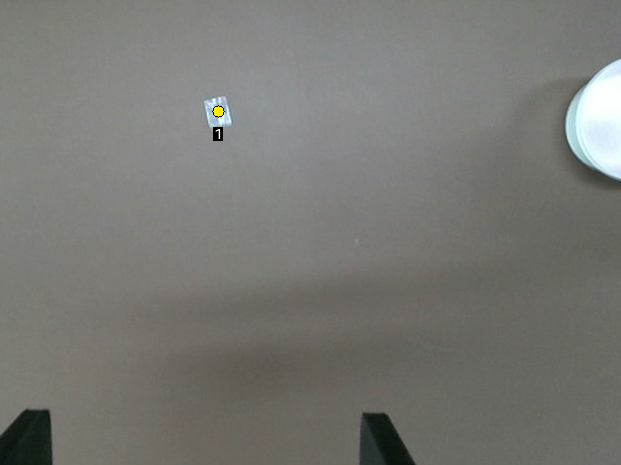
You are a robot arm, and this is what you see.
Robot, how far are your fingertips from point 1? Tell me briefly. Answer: Distance is 44 cm.
